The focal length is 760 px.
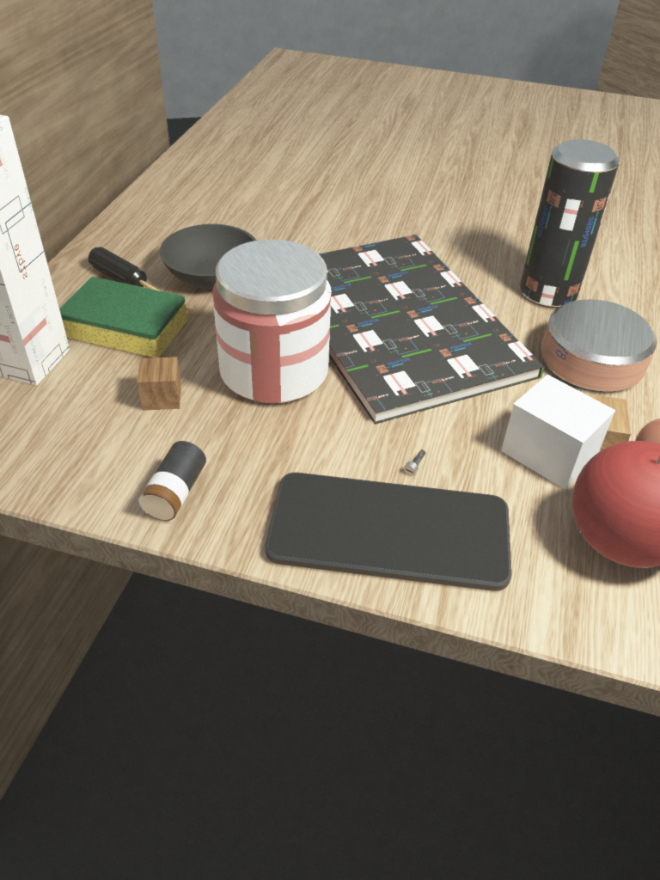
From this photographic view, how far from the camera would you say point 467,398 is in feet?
1.95

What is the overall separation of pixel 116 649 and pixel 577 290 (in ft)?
3.74

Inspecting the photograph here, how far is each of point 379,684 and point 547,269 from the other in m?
0.98

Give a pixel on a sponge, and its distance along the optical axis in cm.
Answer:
(124, 316), 61.4 cm

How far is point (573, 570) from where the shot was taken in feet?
1.58

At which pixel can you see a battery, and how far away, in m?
(173,480), 0.491 m

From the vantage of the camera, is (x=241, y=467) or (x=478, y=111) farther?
(x=478, y=111)

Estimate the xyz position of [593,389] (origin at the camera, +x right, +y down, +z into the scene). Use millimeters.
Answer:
(207, -39, 600)

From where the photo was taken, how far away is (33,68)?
938 millimetres

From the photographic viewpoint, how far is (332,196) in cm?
82.2

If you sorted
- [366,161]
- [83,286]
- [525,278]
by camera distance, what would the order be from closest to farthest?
[83,286] → [525,278] → [366,161]

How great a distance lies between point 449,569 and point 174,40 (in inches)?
122.87

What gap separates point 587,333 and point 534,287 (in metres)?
0.09

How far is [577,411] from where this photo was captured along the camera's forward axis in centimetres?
51.8

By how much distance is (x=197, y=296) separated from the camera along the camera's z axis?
681 mm

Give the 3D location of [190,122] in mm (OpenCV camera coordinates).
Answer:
(-586, -1332, 3204)

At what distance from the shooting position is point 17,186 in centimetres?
51.3

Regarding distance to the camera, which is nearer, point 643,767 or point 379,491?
point 379,491

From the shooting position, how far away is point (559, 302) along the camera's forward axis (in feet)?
2.22
